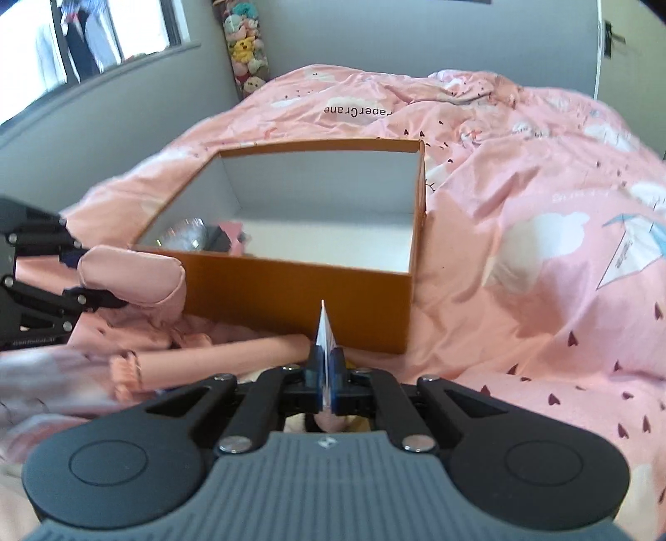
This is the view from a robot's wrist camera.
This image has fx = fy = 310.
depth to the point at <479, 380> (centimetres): 23.0
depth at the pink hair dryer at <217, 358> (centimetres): 23.7
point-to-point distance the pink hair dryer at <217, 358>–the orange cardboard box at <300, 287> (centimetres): 9.0
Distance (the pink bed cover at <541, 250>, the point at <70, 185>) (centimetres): 173.9
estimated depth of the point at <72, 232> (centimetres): 31.8
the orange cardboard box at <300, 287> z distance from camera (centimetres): 25.2
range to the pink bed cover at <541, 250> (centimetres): 27.6
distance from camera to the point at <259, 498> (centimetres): 4.2
